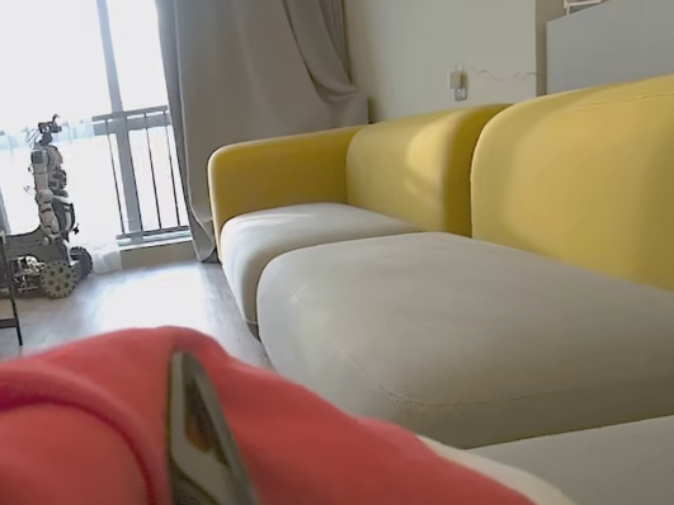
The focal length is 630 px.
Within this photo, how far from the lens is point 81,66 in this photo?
3.65 meters

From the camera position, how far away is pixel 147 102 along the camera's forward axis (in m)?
3.80

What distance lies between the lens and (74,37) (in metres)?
3.61

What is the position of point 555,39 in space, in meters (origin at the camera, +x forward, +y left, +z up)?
(2.000, -0.578, 0.588)

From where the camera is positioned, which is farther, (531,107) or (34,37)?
(34,37)

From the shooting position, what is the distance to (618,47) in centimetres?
175.0

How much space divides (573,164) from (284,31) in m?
2.67

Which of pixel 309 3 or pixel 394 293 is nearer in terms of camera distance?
pixel 394 293

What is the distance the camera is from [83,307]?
2.83 meters

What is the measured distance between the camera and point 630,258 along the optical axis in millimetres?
1236

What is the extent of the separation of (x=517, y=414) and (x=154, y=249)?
3.26m

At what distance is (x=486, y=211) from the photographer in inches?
69.32

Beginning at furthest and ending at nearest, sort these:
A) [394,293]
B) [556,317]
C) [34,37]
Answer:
[34,37], [394,293], [556,317]

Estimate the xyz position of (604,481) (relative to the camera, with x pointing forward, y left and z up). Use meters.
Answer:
(0.528, -0.189, -0.169)

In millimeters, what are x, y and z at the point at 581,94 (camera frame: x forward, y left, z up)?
(1516, -488, 328)

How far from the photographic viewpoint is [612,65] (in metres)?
1.78

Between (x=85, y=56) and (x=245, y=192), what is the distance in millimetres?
1551

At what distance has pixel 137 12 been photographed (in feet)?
12.20

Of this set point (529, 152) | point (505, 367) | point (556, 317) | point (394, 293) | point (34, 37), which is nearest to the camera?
point (505, 367)

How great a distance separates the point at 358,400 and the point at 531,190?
0.84 metres

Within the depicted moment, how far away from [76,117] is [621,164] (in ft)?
10.58

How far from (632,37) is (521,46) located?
1.578 feet

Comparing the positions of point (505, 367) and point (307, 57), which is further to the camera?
point (307, 57)
